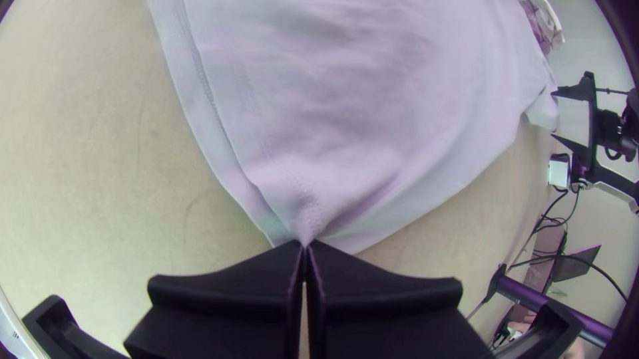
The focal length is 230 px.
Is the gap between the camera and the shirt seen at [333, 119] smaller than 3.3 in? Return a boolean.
false
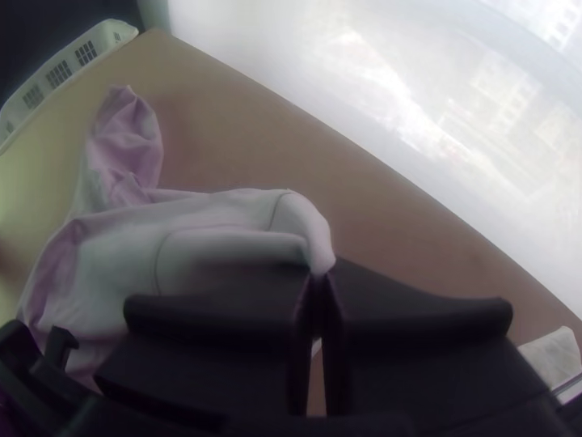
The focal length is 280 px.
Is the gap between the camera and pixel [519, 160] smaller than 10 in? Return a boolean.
false
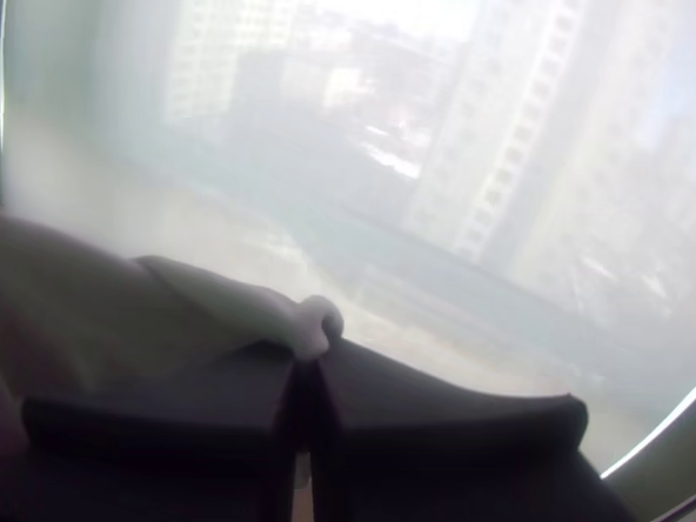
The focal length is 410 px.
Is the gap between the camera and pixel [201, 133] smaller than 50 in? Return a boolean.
true
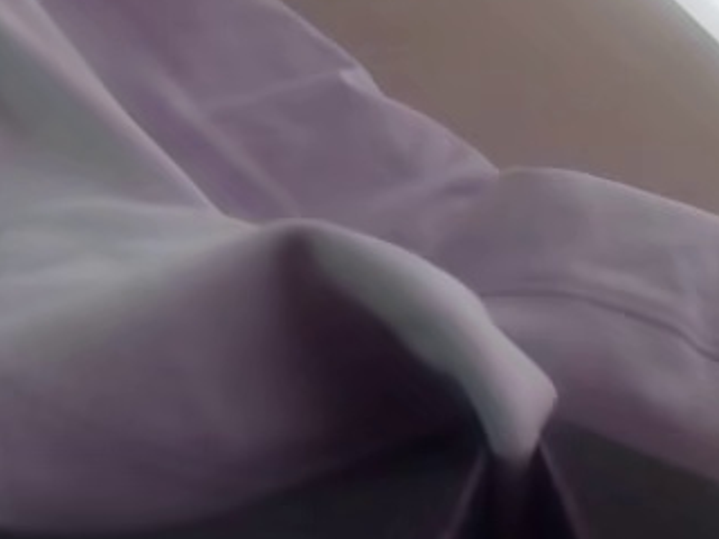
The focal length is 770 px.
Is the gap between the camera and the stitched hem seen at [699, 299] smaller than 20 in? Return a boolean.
true
